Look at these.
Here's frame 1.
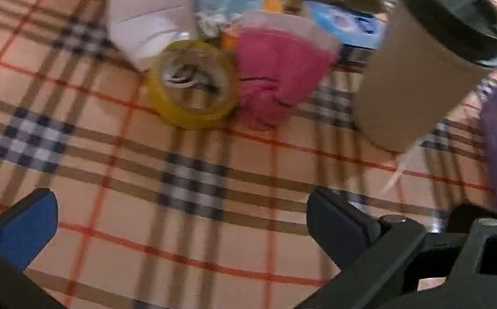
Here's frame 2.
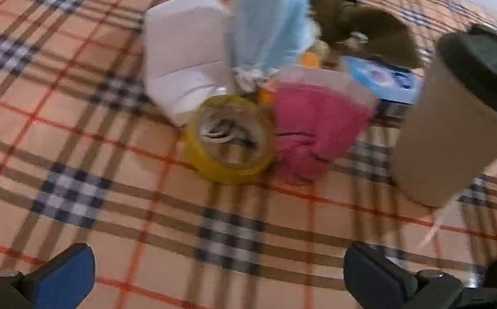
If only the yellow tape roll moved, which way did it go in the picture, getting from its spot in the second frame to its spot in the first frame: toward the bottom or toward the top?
toward the top
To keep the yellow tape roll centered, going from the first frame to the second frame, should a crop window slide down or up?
down
